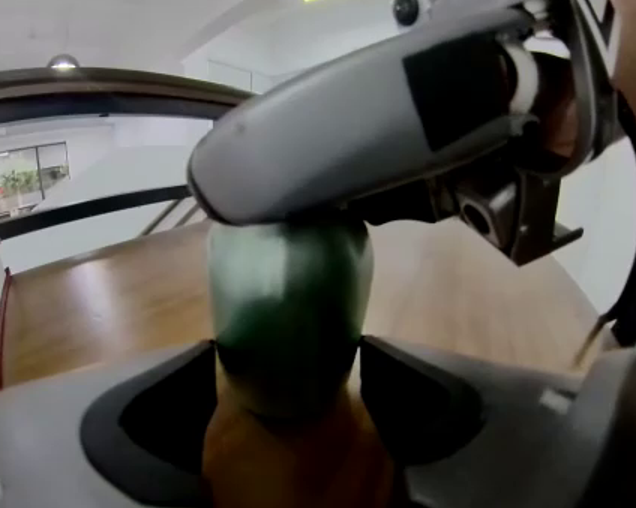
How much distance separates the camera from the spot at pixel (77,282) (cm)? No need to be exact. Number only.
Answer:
16
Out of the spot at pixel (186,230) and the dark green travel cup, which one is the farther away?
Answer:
spot at pixel (186,230)
